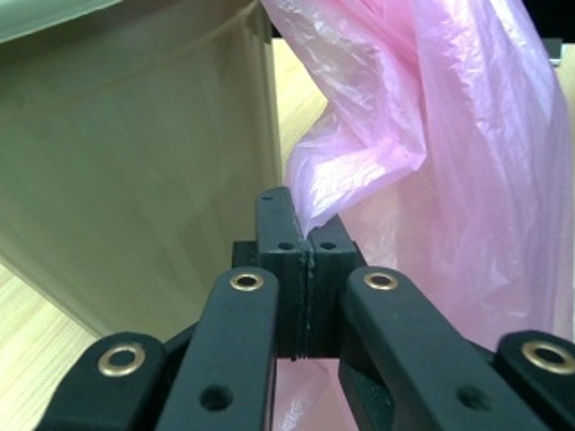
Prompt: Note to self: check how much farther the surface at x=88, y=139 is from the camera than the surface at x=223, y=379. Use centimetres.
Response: 7.1

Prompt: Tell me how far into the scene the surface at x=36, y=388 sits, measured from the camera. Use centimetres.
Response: 22.7

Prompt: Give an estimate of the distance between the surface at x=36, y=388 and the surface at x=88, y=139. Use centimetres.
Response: 19.0

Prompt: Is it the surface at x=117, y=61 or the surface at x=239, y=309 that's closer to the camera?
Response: surface at x=239, y=309

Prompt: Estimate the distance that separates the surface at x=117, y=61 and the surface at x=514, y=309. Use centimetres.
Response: 14.4

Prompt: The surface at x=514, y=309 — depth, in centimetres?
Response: 12.7

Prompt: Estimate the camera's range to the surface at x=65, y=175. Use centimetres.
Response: 12.8

